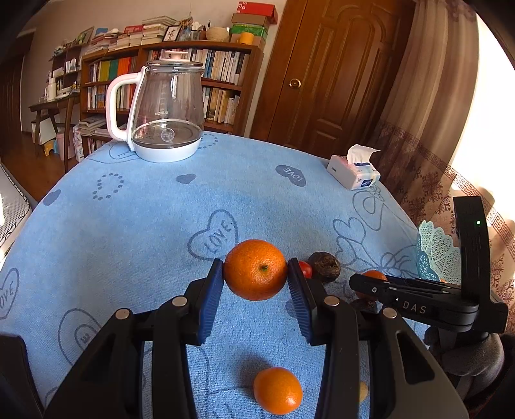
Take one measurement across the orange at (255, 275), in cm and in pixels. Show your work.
Real span ≈ 3.7 cm
Opposite edges: (255, 239), (255, 300)
Apparent span = 300 − 239 = 61 px
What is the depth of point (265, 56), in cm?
100.0
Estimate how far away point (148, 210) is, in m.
0.235
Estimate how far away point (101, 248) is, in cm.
17.1
